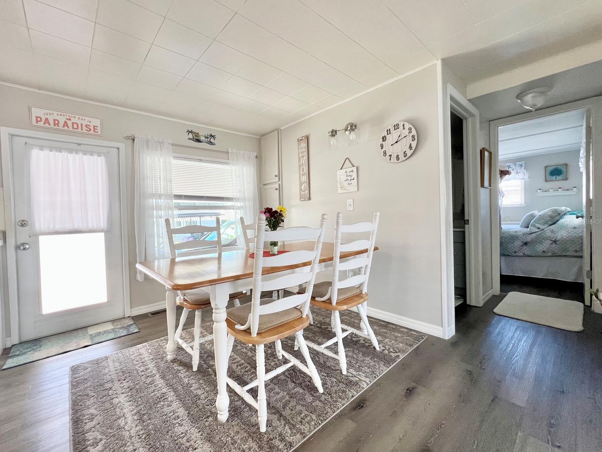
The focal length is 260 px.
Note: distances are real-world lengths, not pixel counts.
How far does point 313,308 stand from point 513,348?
1837 mm

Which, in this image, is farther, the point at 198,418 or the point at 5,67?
the point at 5,67

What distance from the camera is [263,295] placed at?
3.21 meters

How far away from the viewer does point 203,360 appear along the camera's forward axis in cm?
203

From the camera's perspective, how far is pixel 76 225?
267 centimetres

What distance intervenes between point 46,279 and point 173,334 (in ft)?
5.40

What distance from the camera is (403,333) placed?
7.84 ft

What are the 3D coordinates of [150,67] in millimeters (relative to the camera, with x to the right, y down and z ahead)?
(-1284, -1349, 2155)

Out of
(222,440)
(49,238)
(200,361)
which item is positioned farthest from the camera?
(49,238)

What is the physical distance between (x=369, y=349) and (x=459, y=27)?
2.49m

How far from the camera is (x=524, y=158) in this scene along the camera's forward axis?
21.0ft

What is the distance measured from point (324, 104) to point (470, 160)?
180cm

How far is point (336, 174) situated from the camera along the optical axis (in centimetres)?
310

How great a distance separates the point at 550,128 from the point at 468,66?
11.0 ft

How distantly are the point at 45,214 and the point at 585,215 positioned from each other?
18.3 ft

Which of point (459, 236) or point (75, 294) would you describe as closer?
point (75, 294)

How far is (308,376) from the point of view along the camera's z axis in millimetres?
1801

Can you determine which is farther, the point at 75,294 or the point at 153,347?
the point at 75,294

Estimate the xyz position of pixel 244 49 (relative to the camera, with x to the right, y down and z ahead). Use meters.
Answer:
(-0.44, -1.37, 1.97)

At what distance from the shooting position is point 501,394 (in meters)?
1.58

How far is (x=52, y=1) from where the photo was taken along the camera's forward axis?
56.9 inches

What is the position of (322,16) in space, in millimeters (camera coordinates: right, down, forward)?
(138, -1369, 1660)

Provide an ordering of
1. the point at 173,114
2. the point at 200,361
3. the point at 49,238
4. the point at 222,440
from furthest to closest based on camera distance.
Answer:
the point at 173,114 → the point at 49,238 → the point at 200,361 → the point at 222,440
